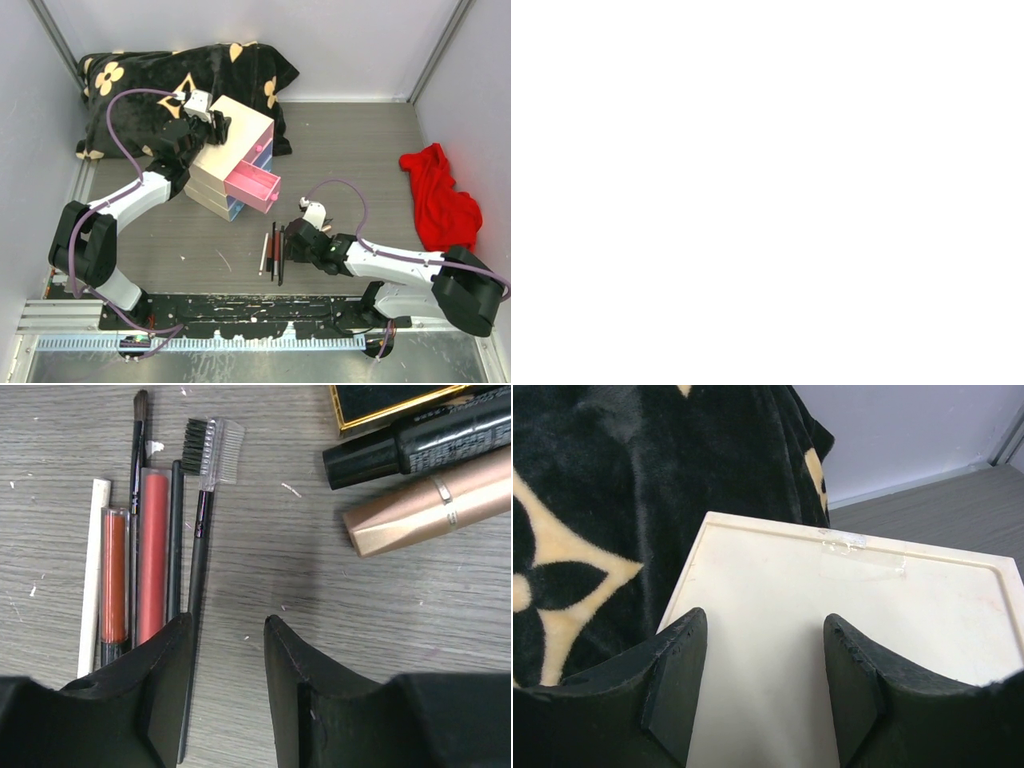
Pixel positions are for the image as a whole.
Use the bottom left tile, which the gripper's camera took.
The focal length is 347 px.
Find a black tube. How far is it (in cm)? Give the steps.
Pixel: (449, 437)
Edge pixels: (445, 413), (460, 459)
Size in the image = sqrt((460 - 445)^2 + (459 - 413)^2) = 48 px
Physical size: about 1.5 cm
Depth = focal length * physical size / size in the image = 347 * 1.5 / 48 = 10.8 cm
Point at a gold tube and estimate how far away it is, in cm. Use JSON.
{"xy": [458, 497], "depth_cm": 11.1}
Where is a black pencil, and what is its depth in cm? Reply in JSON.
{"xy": [175, 537], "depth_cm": 15.8}
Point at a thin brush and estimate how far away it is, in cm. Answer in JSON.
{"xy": [138, 433], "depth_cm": 15.1}
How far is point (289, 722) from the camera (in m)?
0.081
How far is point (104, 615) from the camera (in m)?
0.171
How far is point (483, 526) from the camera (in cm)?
12.8
